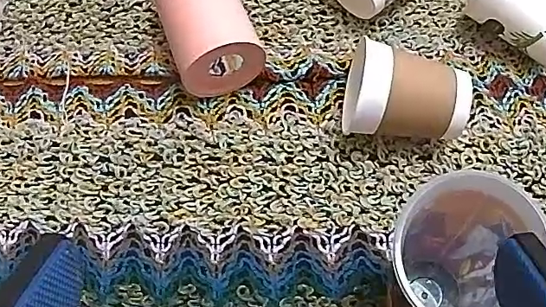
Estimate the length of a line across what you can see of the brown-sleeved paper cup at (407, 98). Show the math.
True span ~ 6.0 cm
Endpoints: (402, 138), (414, 53)
Apparent span = sqrt((414 - 402)**2 + (138 - 53)**2) = 86 px
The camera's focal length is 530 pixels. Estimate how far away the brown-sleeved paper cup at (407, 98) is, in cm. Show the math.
Depth = focal length * true span / apparent span = 530 * 6.0 / 86 = 37.0 cm
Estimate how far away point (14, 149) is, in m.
0.389
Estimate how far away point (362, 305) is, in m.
0.341
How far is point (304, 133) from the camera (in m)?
0.404
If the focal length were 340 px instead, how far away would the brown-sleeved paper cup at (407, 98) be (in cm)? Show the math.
Depth = focal length * true span / apparent span = 340 * 6.0 / 86 = 23.7 cm
